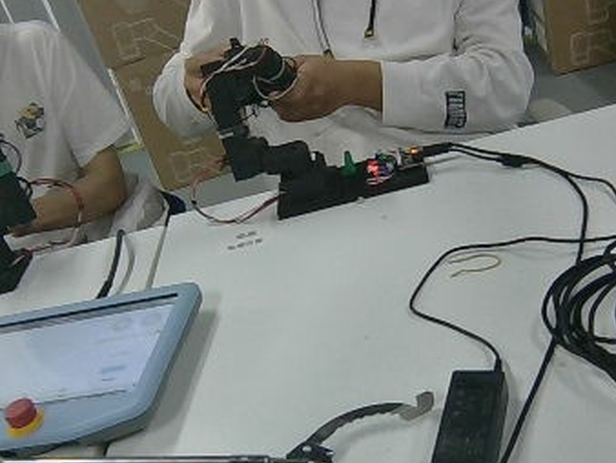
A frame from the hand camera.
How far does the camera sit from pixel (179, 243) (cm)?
Somewhere near 109.5 cm.
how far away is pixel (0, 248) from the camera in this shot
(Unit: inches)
Close to 44.9 in.
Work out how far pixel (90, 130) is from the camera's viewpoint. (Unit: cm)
I'd say 147.1 cm.
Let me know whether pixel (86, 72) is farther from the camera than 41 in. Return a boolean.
true
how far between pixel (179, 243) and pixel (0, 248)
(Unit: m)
I'd say 0.246 m.
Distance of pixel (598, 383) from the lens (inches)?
Maybe 26.9 in.
